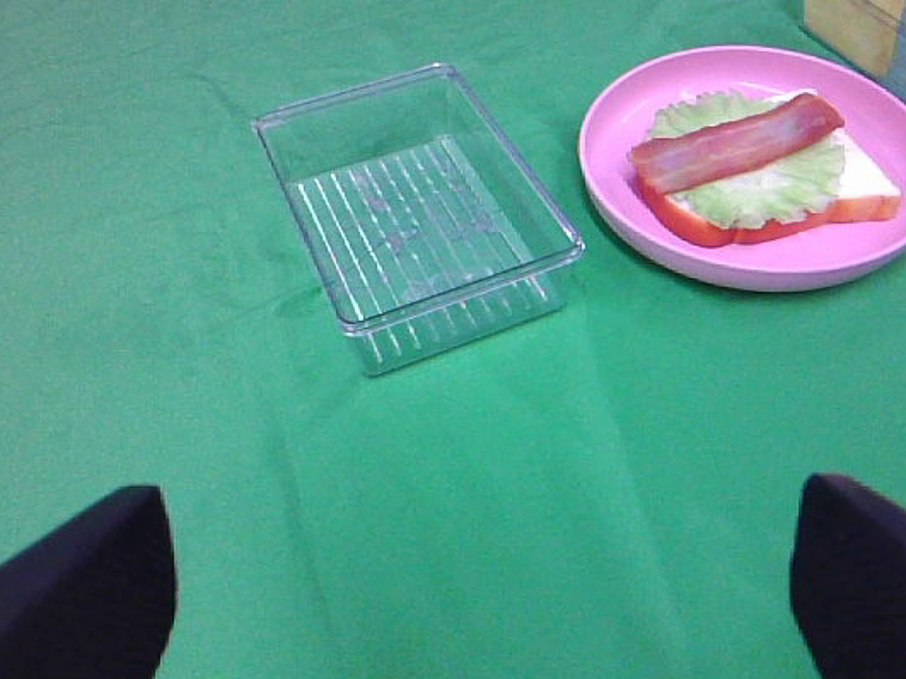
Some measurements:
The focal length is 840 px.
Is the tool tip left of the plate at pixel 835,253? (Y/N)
Y.
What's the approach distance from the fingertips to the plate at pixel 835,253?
35.7 cm.
